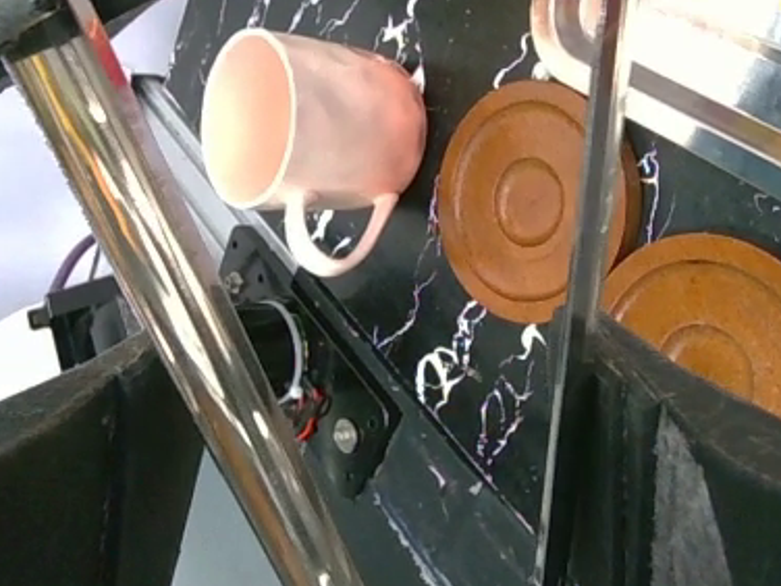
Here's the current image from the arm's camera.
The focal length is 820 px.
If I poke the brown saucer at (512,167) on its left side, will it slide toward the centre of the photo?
no
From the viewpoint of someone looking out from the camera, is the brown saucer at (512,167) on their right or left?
right
